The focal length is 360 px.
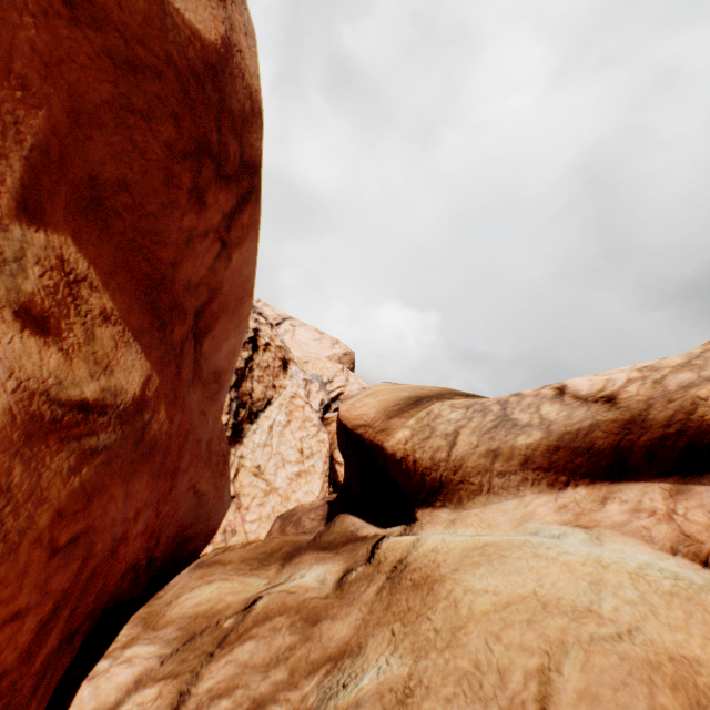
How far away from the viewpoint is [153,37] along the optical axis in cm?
341

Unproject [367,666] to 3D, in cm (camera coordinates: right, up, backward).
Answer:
(10, -255, -291)

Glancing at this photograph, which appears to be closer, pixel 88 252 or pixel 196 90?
pixel 88 252

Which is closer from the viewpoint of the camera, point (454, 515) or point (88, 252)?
point (88, 252)

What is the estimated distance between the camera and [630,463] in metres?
4.01

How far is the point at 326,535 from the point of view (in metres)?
5.11

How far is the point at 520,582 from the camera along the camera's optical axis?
2959mm

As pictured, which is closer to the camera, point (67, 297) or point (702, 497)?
point (67, 297)

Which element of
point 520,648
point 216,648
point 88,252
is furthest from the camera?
point 216,648

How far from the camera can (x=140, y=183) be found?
3.74 metres

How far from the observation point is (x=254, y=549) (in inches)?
209

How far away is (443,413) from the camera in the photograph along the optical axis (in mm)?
5016

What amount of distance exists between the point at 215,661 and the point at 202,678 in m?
0.15

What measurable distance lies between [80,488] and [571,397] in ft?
17.6

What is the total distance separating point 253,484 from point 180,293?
25478mm

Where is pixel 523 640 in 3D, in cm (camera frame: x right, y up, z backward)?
(118, -200, -249)

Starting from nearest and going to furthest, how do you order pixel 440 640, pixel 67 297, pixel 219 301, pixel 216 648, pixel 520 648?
pixel 520 648 → pixel 440 640 → pixel 67 297 → pixel 216 648 → pixel 219 301

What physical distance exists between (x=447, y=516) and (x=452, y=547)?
3.32 ft

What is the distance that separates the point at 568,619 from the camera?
8.38 feet

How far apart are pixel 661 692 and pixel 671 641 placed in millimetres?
470

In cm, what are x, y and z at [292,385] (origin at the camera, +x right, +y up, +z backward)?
(-605, -294, -3425)

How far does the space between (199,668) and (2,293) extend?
367 cm

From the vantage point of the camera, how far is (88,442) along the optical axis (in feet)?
10.5
